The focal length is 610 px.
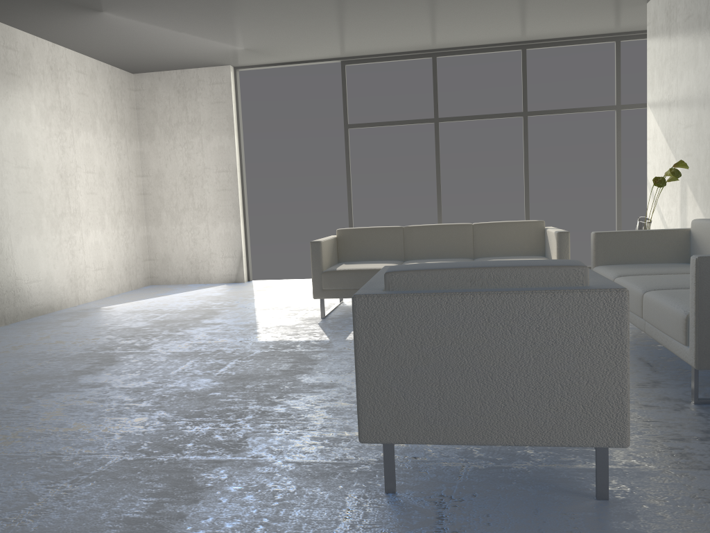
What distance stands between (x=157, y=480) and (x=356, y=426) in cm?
75

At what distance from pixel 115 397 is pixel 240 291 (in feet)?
11.9

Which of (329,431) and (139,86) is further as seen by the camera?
(139,86)

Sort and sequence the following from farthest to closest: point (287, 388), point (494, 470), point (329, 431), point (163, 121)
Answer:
point (163, 121) → point (287, 388) → point (329, 431) → point (494, 470)

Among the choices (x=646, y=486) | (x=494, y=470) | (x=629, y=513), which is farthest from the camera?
(x=494, y=470)

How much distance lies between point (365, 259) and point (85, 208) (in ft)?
9.96

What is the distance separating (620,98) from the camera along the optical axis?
6.52 meters

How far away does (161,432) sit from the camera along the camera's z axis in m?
2.41

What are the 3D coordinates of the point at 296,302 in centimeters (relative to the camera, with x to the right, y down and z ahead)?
(-53, 33, 552)

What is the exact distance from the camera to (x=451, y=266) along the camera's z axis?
1.79 metres

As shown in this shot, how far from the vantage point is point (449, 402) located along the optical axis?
5.68 feet

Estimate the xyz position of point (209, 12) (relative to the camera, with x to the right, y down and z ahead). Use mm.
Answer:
(-1218, -2116, 5133)

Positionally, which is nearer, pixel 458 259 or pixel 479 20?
pixel 458 259

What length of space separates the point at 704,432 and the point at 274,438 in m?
1.53

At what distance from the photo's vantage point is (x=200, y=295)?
629cm

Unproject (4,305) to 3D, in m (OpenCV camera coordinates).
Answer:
(-2.89, 0.32, 5.07)

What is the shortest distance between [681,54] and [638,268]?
6.67ft

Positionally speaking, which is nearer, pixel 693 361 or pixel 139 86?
pixel 693 361

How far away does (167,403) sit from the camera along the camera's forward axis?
277 cm

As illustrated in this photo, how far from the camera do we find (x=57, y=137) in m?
5.81

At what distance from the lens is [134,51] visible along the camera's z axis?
623cm

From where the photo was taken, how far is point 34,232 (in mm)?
5448

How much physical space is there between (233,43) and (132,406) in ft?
14.4
